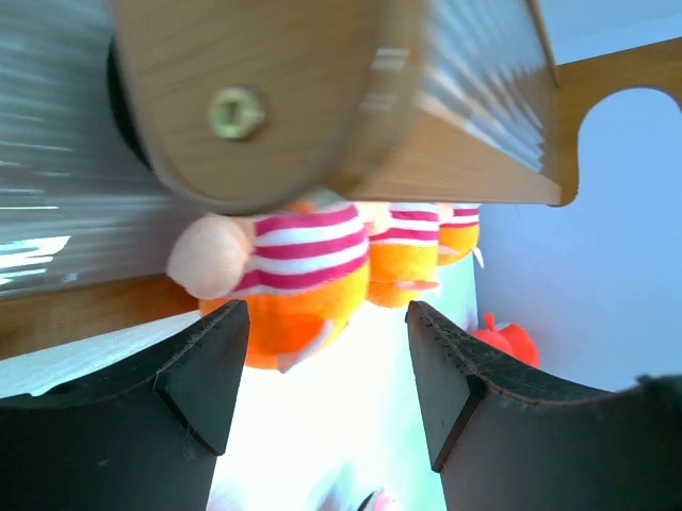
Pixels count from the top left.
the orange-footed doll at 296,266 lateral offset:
Left by 13 mm.
